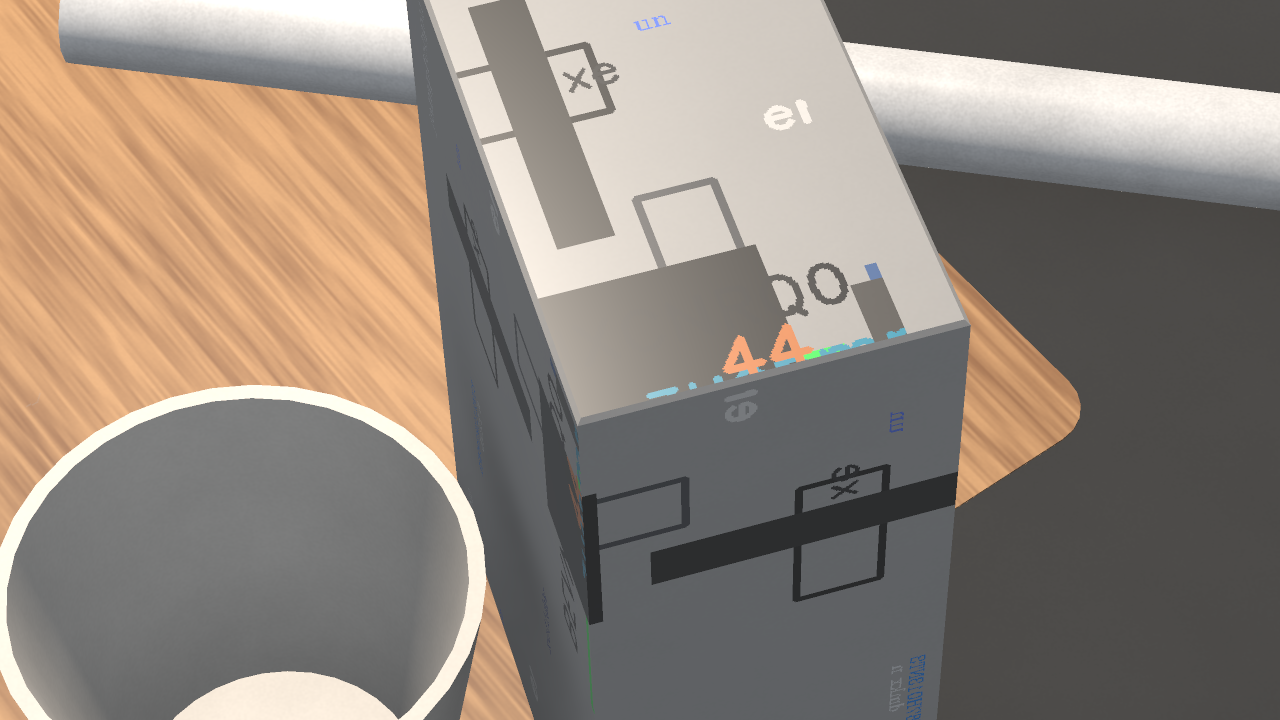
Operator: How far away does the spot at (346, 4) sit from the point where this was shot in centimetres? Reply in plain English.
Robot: I'd say 78.1 cm.
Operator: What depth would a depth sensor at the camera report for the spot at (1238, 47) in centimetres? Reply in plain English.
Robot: It's about 80.2 cm away.
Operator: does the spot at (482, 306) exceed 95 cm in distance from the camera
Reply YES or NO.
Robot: NO
